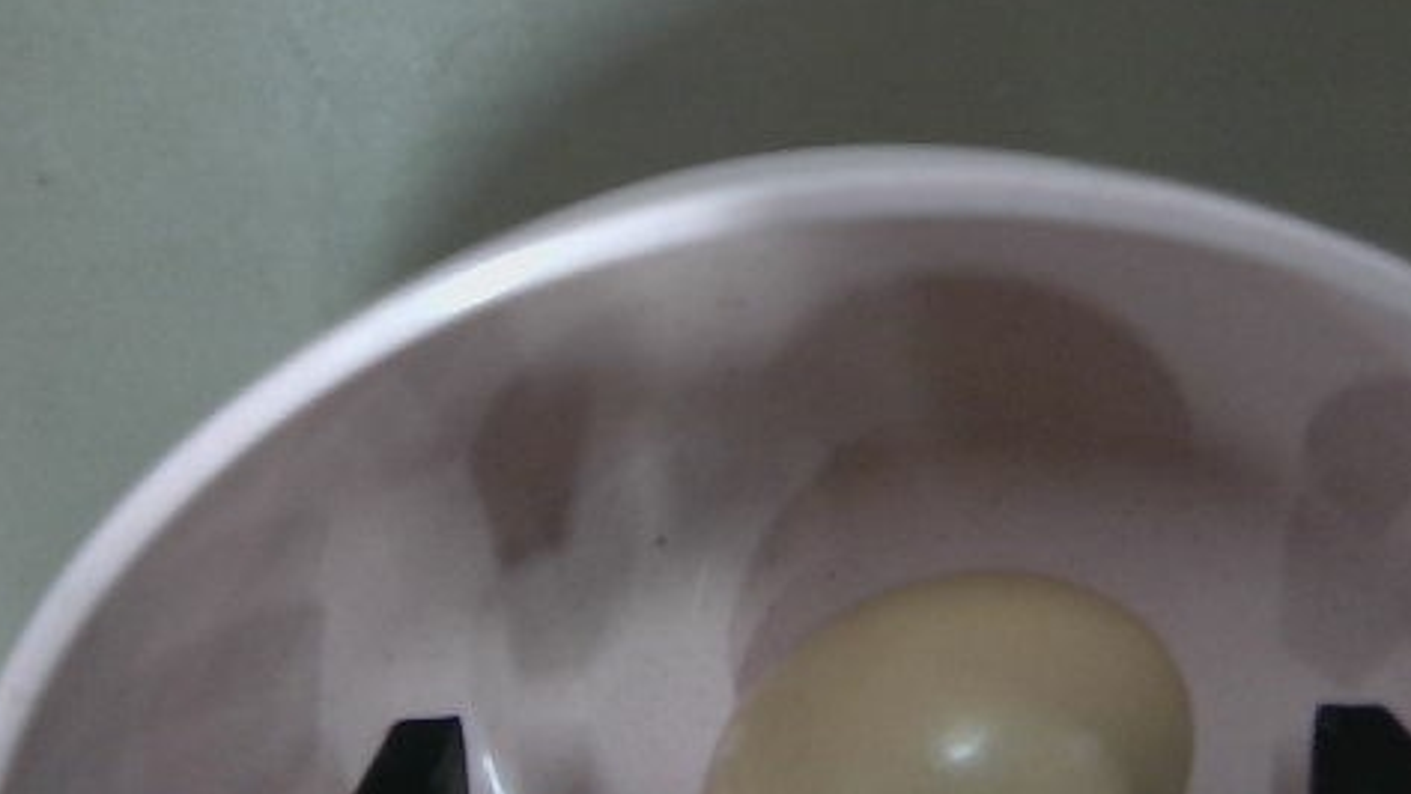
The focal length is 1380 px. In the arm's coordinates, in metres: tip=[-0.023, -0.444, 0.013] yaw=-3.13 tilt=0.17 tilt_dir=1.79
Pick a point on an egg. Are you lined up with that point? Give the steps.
Egg: at (947, 774)
Spot straight below the gripper: (879, 749)
Error right in the picture ≈ 0.006 m
Error up in the picture ≈ 0.006 m
Picture right, in the arm's axes = (cos(yaw), sin(yaw)) = (cos(-3.13), sin(-3.13)) = (-1.000, -0.012)
Picture up, in the arm's axes = (-sin(yaw), cos(yaw)) = (0.012, -1.000)
Move = error right * picture right + error up * picture up = 0.006 * (-1.000, -0.012) + 0.006 * (0.012, -1.000) = (-0.006, -0.006) m
New position = tip + move = (-0.023, -0.444) + (-0.006, -0.006) = (-0.029, -0.450) m
Length of the move = sqrt((-0.006)^2 + (-0.006)^2) = 0.008 m
Lined up (within 0.02 m)? 0.008 < 0.02, so yes
